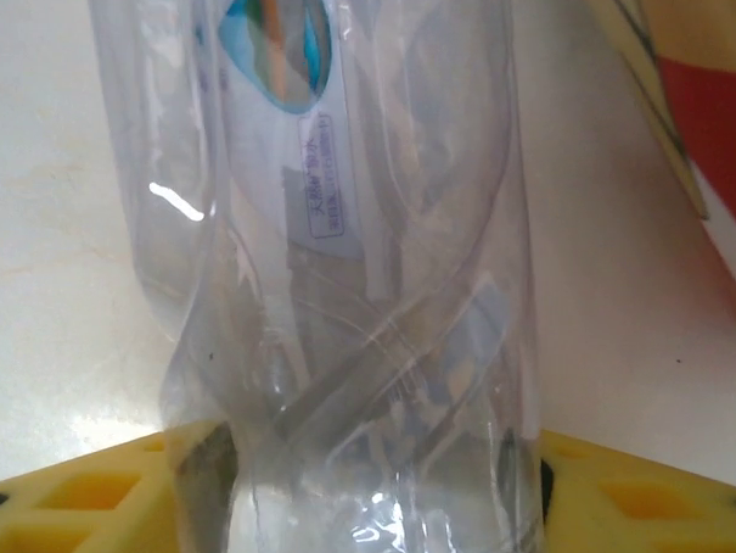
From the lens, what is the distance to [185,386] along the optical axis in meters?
0.101

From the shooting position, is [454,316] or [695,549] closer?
[695,549]

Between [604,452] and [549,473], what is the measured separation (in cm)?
1.3

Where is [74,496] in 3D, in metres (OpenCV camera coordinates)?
(-0.043, 0.032, 0.069)

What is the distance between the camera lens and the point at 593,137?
9.5cm

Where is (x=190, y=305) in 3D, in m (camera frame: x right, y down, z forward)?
(-0.037, 0.006, 0.098)

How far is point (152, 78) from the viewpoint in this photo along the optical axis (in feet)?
0.310

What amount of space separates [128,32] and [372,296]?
0.235 feet

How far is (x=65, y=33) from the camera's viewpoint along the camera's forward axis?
9.5 cm

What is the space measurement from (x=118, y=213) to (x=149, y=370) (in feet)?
0.111

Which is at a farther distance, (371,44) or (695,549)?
(371,44)

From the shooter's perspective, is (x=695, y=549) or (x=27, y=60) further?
(x=27, y=60)

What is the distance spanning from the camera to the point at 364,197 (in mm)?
87

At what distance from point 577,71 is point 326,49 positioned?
0.050 metres

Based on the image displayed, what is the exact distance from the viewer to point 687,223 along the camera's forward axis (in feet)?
0.317

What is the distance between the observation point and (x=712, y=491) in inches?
2.61

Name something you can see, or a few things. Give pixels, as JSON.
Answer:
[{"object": "clear bottle", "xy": [364, 289]}]

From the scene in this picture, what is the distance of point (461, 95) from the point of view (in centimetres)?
8.9
